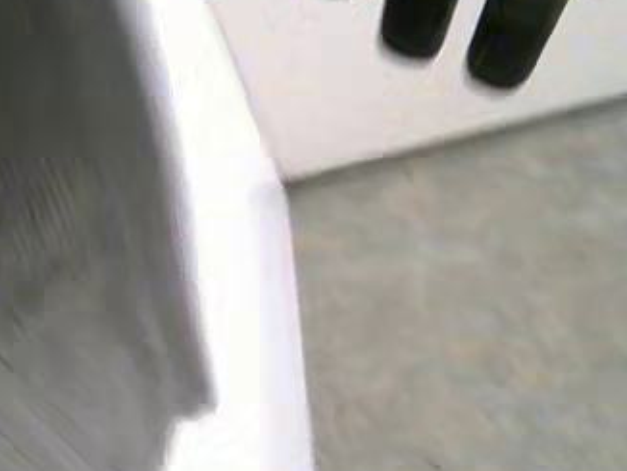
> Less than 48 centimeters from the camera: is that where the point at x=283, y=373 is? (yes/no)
No
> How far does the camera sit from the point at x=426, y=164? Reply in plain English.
That's 86.5 centimeters.
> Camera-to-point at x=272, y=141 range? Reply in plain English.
Around 82.7 centimeters.
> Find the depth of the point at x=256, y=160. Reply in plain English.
I'd estimate 75.6 centimeters.
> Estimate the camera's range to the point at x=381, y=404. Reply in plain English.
Its depth is about 69.6 centimeters.
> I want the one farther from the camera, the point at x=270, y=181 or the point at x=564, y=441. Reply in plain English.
That's the point at x=270, y=181.
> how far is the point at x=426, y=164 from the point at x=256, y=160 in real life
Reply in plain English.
I'd say 20.9 centimeters.
